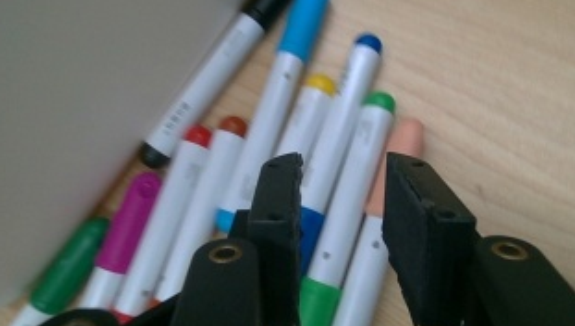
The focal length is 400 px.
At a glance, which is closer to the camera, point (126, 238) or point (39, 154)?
point (39, 154)

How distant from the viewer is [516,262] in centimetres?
6.3

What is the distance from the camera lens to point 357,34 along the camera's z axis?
0.204 m

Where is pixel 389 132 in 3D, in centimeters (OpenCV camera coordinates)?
(4.7, -1.4, 18.3)

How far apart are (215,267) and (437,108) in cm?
15.3

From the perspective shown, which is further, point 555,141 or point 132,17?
point 555,141

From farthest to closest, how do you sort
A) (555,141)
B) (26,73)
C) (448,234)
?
1. (555,141)
2. (26,73)
3. (448,234)

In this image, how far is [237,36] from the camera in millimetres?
199

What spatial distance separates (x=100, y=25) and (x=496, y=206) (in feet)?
0.565

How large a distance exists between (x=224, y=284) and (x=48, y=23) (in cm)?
10.8

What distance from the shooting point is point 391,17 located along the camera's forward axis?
0.667 feet

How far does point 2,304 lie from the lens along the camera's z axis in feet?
0.596

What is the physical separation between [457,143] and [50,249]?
19.0 centimetres

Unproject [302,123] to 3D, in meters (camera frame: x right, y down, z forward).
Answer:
(0.007, -0.018, 0.183)

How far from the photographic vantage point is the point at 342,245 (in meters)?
0.166

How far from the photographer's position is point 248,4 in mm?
203

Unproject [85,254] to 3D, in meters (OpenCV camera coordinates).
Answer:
(-0.092, 0.042, 0.189)

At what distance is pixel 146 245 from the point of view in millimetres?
183

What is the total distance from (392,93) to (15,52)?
0.491ft

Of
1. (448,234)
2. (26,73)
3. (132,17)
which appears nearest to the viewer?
(448,234)

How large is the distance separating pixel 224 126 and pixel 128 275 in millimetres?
79

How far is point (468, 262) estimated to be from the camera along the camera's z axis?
6.9 cm

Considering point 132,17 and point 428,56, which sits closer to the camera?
point 132,17
